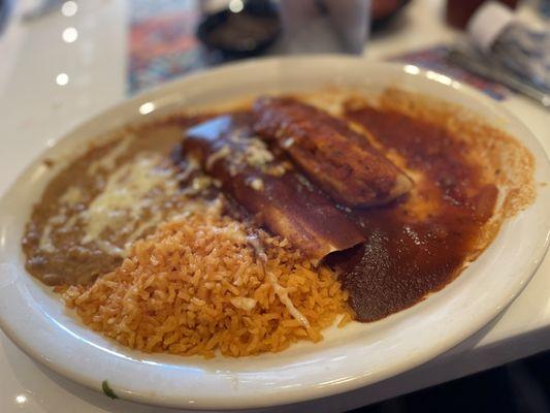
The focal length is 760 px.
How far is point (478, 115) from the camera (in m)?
0.672
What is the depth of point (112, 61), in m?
0.872
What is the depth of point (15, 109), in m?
0.813
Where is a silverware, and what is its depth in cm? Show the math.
Pixel: (497, 75)
Edge pixels: (449, 52), (549, 101)
Size in pixels = √((549 - 449)² + (101 - 52)²) = 111 px
True size ≈ 11.0 cm
Distance = focal length × true size / size in pixels = 760 × 11.0 / 111 = 75.3 cm
